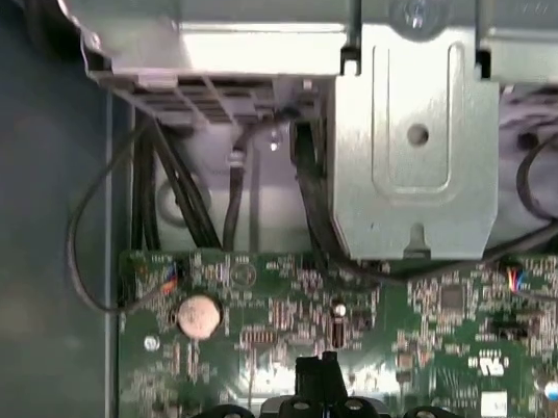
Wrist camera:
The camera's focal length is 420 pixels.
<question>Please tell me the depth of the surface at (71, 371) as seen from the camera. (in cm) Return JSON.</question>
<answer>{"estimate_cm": 16.4}</answer>
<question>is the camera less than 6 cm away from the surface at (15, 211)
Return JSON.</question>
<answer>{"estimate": false}</answer>
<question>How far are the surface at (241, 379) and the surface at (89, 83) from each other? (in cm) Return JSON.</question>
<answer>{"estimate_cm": 15.1}</answer>
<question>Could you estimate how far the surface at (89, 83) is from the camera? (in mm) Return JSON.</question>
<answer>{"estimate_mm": 173}</answer>
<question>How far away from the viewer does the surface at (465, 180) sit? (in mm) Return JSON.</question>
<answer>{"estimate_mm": 117}</answer>
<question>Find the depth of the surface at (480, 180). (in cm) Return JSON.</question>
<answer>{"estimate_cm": 11.7}</answer>
